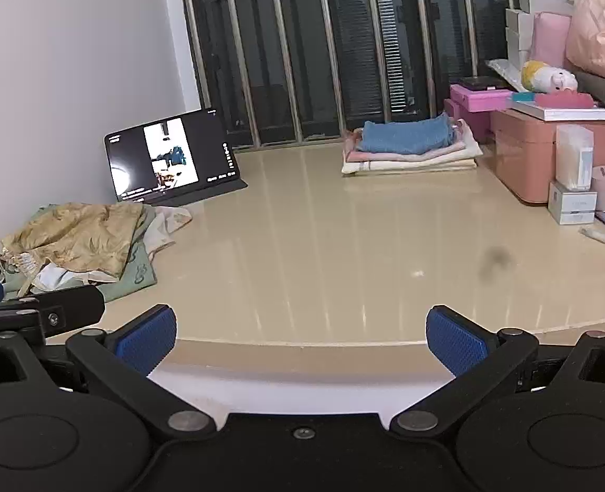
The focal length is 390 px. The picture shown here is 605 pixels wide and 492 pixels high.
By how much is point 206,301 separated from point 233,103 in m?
0.826

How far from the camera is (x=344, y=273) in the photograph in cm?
45.6

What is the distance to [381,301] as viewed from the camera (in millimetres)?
396

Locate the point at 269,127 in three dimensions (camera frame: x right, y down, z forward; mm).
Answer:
(-97, -345, 1106)

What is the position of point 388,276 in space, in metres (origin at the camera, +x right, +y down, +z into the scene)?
(0.097, 0.035, 0.433)

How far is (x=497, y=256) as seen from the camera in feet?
1.397

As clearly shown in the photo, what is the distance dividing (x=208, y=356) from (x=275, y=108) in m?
0.860

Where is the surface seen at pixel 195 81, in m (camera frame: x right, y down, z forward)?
(-0.339, -0.515, 1.124)

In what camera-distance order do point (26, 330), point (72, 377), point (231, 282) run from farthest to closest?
point (231, 282), point (26, 330), point (72, 377)

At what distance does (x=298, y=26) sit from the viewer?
96.8 centimetres

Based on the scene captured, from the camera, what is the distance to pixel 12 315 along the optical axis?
11.0 centimetres

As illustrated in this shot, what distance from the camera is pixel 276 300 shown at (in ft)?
1.405

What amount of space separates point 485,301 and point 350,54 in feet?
2.820

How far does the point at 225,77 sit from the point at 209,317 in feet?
2.910

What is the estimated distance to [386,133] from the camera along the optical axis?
76.9 centimetres

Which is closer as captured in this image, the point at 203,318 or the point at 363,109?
the point at 203,318

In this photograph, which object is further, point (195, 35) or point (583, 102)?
point (195, 35)

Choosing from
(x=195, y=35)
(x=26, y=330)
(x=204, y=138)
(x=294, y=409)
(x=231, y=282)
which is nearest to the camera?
(x=26, y=330)

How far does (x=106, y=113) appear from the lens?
80.5cm

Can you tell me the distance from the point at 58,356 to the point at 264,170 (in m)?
0.840

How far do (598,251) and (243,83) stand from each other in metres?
0.974

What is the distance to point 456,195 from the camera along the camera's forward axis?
601 millimetres

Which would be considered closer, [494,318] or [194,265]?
[494,318]
